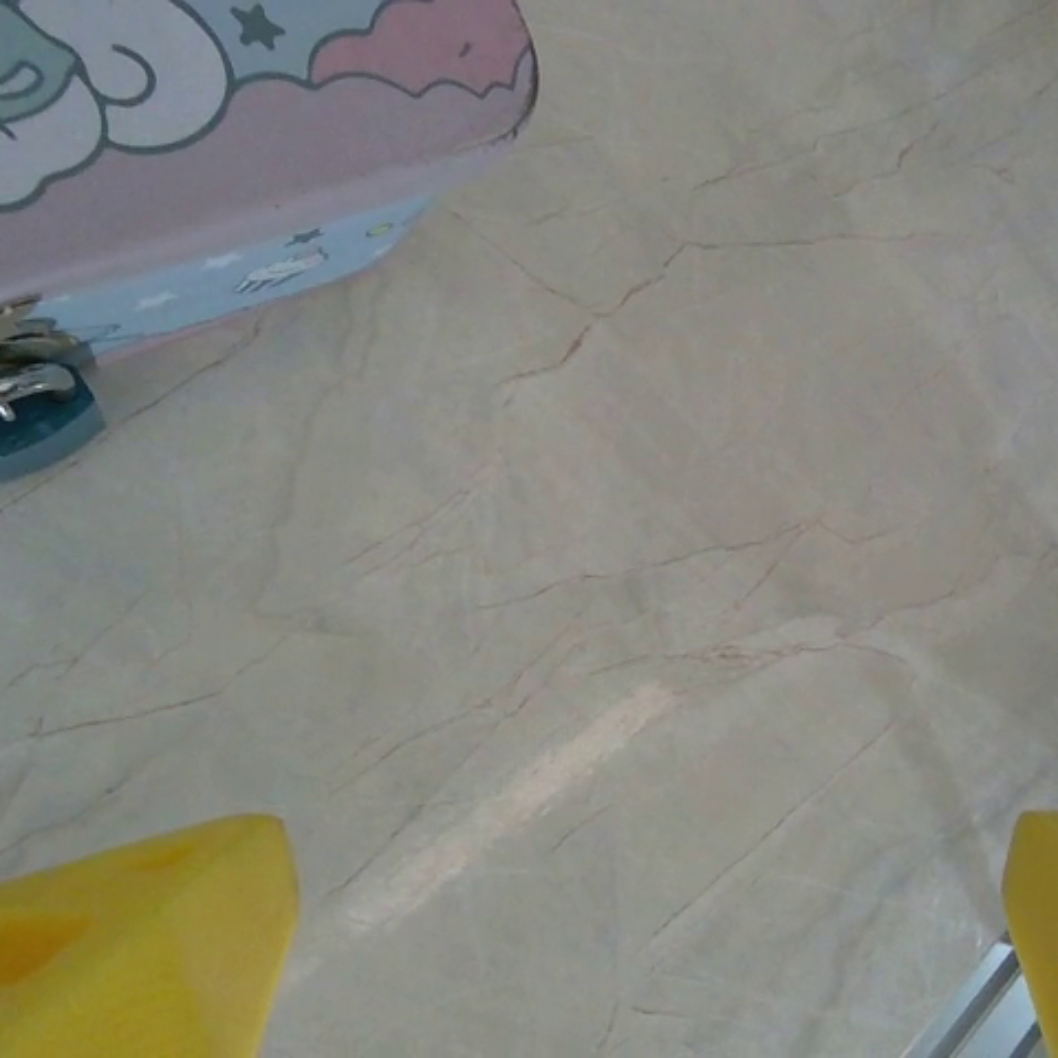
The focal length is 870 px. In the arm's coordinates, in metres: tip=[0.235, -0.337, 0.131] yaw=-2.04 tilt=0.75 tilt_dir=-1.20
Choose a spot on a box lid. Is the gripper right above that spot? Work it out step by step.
Box lid: at (142, 133)
Going straight down, the gripper lands at: (372, 729)
Gap right in the image ≈ -0.049 m
Gap up in the image ≈ 0.084 m
Image right, in the arm's axes = (cos(yaw), sin(yaw)) = (cos(-2.04), sin(-2.04)) = (-0.452, -0.892)
Image up, in the arm's axes = (-sin(yaw), cos(yaw)) = (0.892, -0.452)
Move = gap right * image right + gap up * image up = -0.049 * (-0.452, -0.892) + 0.084 * (0.892, -0.452) = (0.097, 0.006) m
Goal = tip + move = (0.235, -0.337) + (0.097, 0.006) = (0.332, -0.331) m
Distance to move = sqrt(0.097^2 + 0.006^2) = 0.097 m
Lined up (within 0.02 m)? 0.097 >= 0.02, so no
